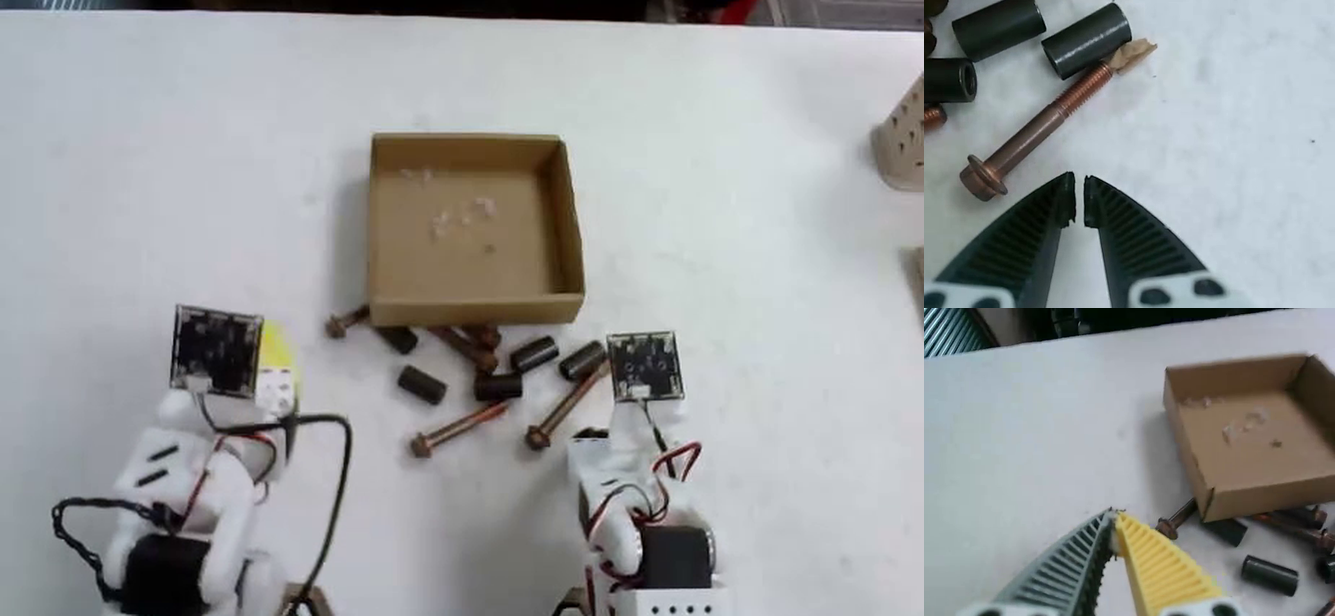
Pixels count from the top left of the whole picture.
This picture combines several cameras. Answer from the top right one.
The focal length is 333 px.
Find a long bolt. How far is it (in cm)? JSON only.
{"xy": [1038, 126], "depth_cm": 13.7}
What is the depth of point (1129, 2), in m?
0.157
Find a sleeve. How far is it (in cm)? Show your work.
Position in the image: (1086, 40)
Edges: (1050, 62), (1126, 19)
Size in the image = sqrt((1126 - 1050)^2 + (62 - 19)^2) = 87 px
Real size ≈ 3.6 cm
Distance from the camera = focal length * real size / size in the image = 333 * 3.6 / 87 = 13.8 cm
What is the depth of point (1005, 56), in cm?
15.3
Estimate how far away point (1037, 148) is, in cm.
14.7
